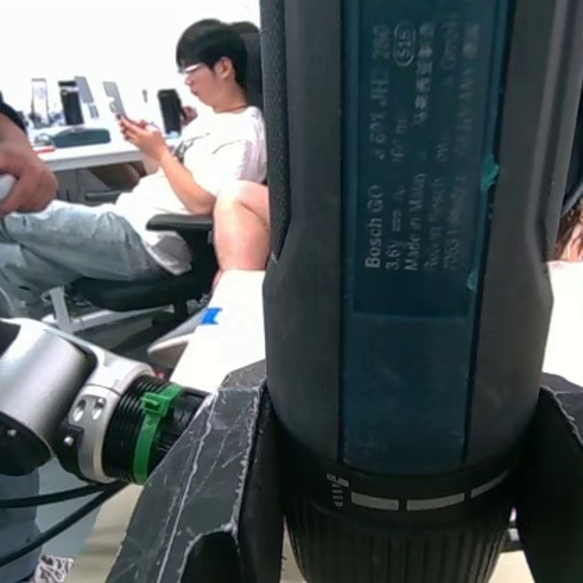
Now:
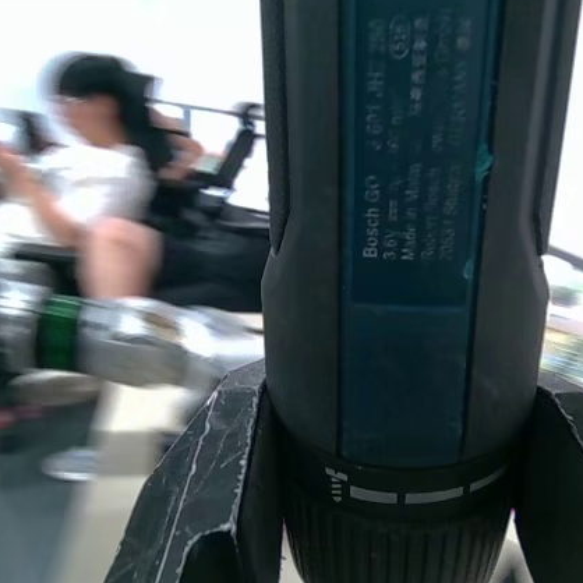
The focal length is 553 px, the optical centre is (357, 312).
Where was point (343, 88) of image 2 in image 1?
on the gripper
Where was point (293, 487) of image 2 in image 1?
on the gripper
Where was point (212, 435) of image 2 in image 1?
on the gripper
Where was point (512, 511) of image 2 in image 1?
on the gripper
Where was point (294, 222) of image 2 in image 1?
on the gripper
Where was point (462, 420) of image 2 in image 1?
on the gripper
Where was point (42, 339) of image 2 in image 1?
moved
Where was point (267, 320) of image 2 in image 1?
on the gripper
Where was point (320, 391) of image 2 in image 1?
on the gripper
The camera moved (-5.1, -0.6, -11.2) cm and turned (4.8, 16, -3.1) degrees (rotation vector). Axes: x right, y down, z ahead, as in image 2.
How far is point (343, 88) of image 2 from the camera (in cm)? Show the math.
In image 1: it moves with the camera, so can't triangulate
Estimated depth ≈ 5.7 cm
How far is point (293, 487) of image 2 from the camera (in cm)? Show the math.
In image 1: it moves with the camera, so can't triangulate
Estimated depth ≈ 7.8 cm
